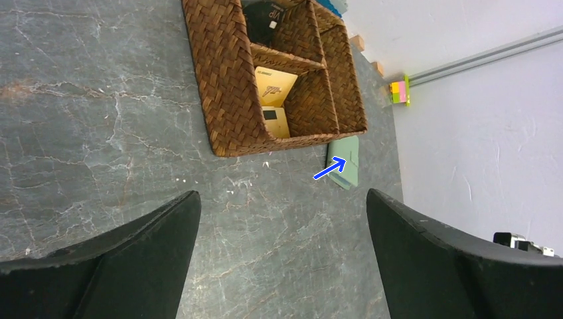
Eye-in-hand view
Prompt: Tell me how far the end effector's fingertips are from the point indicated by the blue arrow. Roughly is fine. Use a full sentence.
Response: The gap from the gripper tips to the point indicated by the blue arrow is around 373 millimetres.

